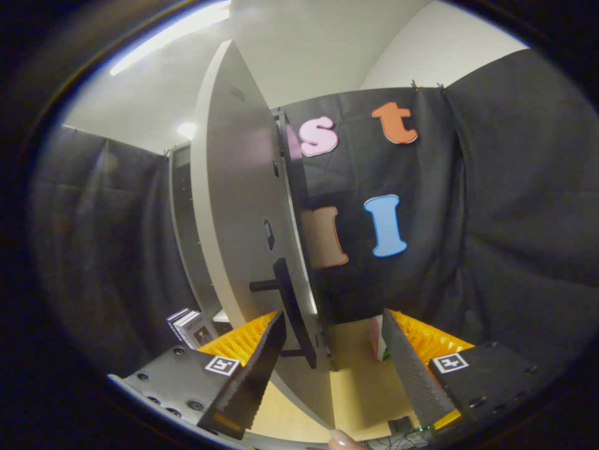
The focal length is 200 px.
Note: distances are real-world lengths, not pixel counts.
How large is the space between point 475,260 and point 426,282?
0.908 ft

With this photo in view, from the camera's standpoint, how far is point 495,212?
52.3 cm

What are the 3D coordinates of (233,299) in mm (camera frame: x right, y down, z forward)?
(-49, 59, 133)

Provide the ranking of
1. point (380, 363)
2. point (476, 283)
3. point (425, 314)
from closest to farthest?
point (380, 363), point (476, 283), point (425, 314)

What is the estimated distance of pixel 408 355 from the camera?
6.9 cm

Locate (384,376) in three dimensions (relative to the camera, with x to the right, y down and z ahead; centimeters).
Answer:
(24.0, 56.0, 43.5)

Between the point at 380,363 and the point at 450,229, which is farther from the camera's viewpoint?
the point at 450,229

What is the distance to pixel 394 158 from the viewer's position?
0.81 metres

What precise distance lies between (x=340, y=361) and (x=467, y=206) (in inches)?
36.30

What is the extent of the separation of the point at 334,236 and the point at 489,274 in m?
0.74

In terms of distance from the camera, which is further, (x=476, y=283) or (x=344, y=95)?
(x=344, y=95)

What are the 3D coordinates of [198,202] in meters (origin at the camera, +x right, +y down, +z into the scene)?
(-0.072, -0.018, 0.131)

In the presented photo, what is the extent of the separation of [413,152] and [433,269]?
2.111ft

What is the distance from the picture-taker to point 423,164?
2.483 ft

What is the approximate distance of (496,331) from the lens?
448mm

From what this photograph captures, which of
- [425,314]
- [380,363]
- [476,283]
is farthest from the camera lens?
[425,314]

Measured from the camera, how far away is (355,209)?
2.904 feet

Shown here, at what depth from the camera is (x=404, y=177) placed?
80.5cm

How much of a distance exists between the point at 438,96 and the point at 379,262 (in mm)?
1042

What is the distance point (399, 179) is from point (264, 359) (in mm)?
916

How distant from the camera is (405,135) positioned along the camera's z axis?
0.77m

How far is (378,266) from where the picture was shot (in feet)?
2.90

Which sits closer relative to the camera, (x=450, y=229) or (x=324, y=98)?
(x=450, y=229)
